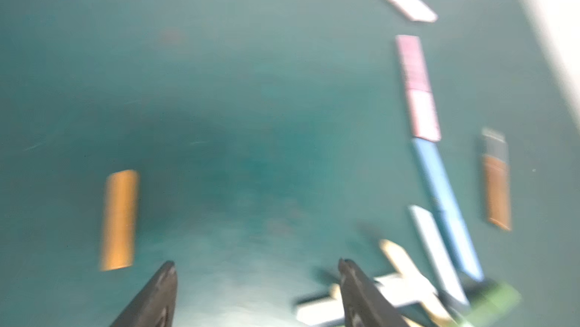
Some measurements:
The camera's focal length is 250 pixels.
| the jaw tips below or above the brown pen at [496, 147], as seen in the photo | Below. |
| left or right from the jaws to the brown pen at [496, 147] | Right. |
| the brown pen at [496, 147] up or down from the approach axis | Down. |
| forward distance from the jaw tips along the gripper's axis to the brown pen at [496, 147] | 0.248 m. |
